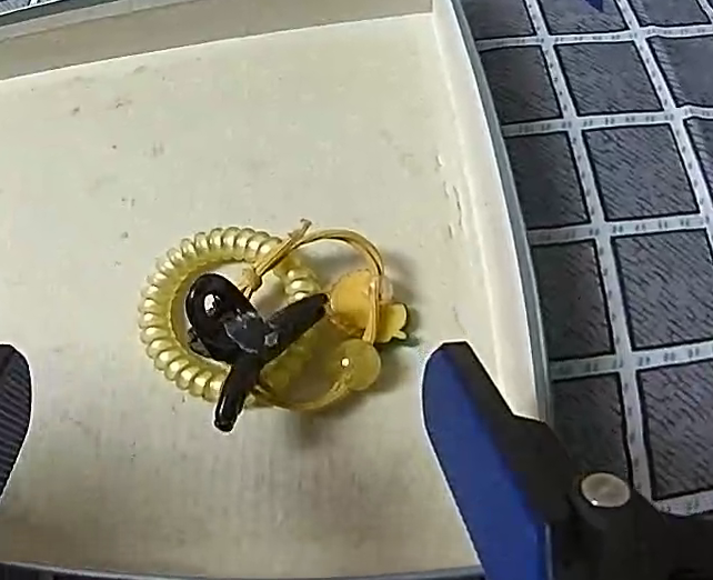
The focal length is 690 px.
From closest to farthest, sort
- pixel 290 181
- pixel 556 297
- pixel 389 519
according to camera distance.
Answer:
pixel 389 519 → pixel 556 297 → pixel 290 181

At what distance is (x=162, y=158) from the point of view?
23.0cm

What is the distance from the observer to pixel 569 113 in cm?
22.3

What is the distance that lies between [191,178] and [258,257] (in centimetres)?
4.7

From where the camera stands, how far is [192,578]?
0.503 ft

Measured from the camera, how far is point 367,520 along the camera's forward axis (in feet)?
0.55

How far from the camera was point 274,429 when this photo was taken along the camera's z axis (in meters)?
0.18

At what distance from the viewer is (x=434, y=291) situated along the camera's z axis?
0.20 metres

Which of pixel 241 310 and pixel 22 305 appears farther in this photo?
pixel 22 305

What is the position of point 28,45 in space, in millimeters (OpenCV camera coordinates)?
(-138, -102, 252)

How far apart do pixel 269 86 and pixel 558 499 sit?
19.7cm

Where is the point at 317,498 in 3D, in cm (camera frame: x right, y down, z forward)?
(-0.9, 5.4, 17.0)

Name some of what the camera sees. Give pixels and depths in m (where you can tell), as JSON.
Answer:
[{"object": "yellow coil tie", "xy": [163, 349]}, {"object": "tray", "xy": [485, 135], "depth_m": 0.189}]

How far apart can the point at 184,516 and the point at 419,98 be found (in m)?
0.16

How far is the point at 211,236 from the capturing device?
7.94 inches

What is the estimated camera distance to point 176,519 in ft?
0.56

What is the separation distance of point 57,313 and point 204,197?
0.06 m

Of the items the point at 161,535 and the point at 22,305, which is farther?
the point at 22,305
